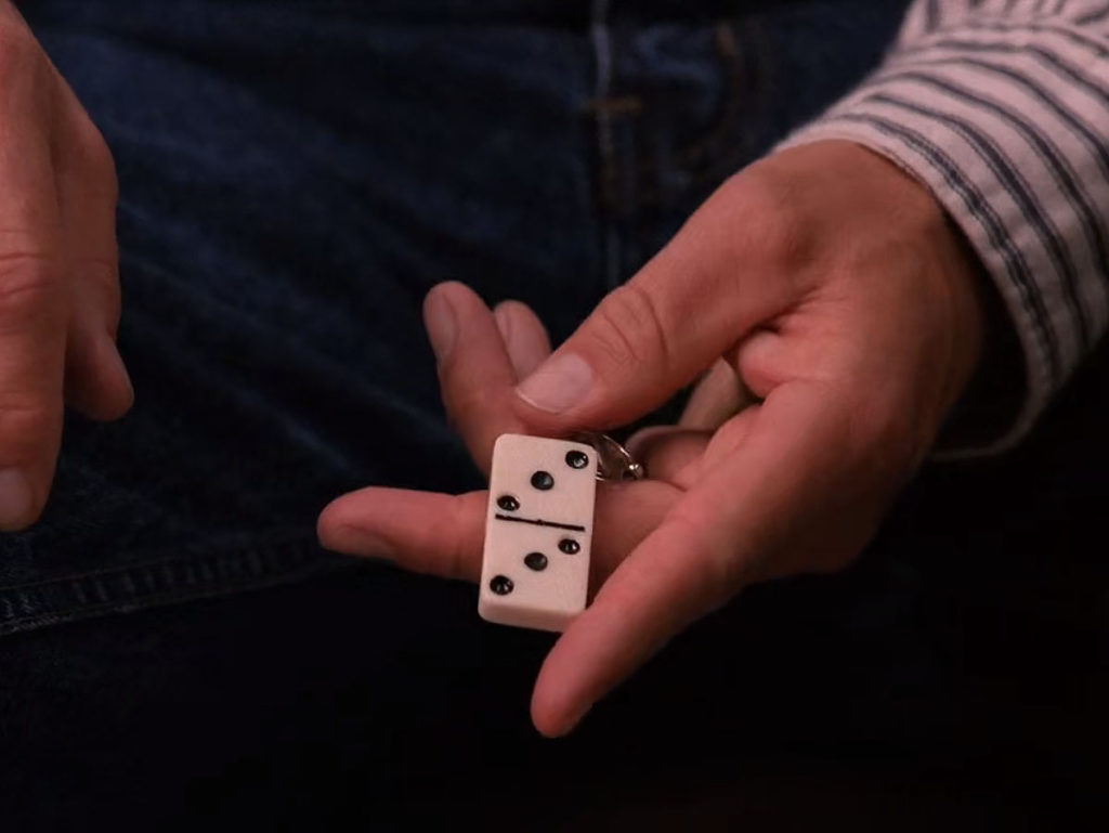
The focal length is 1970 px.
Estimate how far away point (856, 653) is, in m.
0.452
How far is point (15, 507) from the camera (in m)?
0.352
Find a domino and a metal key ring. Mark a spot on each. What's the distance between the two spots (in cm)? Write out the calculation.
Domino: at (538, 531), depth ≈ 38.6 cm
Metal key ring: at (611, 458), depth ≈ 41.7 cm
Offset in the image plane ≈ 2.0 cm
Depth offset = 41.7 - 38.6 = 3.1 cm
Straight-line distance = √(offset in the image plane² + depth offset²) = √(2.0² + 3.1²) = 3.7 cm
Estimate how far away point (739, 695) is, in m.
0.440
